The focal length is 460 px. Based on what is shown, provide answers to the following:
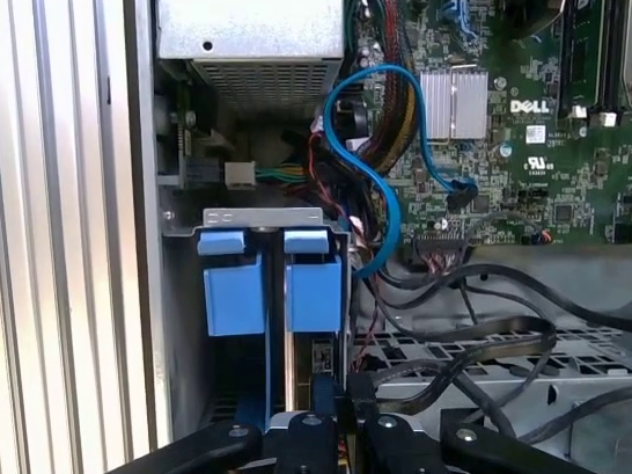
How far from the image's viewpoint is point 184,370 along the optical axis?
20.3cm

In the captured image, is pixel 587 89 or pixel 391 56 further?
pixel 587 89

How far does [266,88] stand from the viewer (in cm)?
19.8

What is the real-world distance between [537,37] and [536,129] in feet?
0.189

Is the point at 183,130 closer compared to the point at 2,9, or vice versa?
the point at 183,130

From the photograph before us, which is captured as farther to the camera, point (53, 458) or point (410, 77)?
point (53, 458)

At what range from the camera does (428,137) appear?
0.298m

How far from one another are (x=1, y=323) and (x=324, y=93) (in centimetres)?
28.5

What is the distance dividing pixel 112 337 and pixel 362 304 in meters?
0.183

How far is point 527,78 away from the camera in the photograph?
0.302m

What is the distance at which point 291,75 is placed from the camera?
17.6cm

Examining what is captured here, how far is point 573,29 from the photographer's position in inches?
11.50

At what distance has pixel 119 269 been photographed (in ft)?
1.058

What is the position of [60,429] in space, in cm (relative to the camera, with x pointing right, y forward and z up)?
(-19.2, 33.1, -14.4)

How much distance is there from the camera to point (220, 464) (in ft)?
0.321

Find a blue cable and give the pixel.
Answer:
[392, 211]

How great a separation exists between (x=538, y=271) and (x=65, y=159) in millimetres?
343

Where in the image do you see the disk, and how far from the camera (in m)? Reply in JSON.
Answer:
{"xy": [300, 361], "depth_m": 0.180}

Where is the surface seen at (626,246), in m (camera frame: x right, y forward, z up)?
(0.223, 0.331, -0.007)
